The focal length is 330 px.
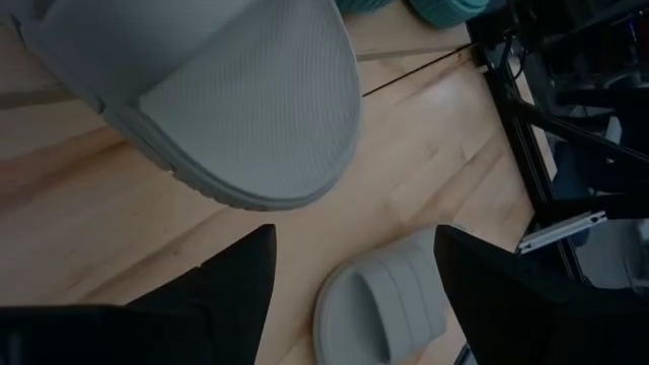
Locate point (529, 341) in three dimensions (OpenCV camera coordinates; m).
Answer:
(0.040, 0.030, 0.064)

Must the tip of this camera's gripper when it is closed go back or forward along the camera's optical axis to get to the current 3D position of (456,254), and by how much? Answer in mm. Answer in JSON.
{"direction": "back", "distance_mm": 19}

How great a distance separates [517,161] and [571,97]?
74.79 inches

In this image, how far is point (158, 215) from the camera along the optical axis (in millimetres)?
243

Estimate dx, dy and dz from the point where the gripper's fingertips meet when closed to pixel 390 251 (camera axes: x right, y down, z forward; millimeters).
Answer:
(56, 49, 230)

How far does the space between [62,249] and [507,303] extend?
9.80 inches

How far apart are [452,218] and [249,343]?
0.45m

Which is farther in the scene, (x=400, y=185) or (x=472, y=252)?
(x=400, y=185)

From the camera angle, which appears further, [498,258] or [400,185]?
[400,185]

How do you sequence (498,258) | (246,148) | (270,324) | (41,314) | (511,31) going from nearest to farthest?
1. (41,314)
2. (498,258)
3. (246,148)
4. (270,324)
5. (511,31)

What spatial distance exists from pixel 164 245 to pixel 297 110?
183 millimetres

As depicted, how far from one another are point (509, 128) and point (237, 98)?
2.112 ft

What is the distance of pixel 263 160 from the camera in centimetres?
10.7

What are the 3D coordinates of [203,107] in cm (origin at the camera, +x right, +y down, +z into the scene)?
(-3.7, -2.3, 9.7)

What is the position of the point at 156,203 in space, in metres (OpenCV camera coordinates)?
(-0.127, 0.013, 0.244)

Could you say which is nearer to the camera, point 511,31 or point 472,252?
point 472,252

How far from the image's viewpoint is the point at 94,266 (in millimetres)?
216

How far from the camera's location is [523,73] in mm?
675

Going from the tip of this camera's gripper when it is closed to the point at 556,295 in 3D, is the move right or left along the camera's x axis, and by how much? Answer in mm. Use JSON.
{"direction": "right", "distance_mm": 32}

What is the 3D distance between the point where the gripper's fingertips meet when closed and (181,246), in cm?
18.8

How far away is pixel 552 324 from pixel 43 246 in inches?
10.22

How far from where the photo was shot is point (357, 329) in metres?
0.31

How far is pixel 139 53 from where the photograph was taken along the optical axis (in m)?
0.08

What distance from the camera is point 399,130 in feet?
1.41

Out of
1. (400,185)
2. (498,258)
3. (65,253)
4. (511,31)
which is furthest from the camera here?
(511,31)

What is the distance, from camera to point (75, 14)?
0.07m

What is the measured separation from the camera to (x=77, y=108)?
22.0 centimetres
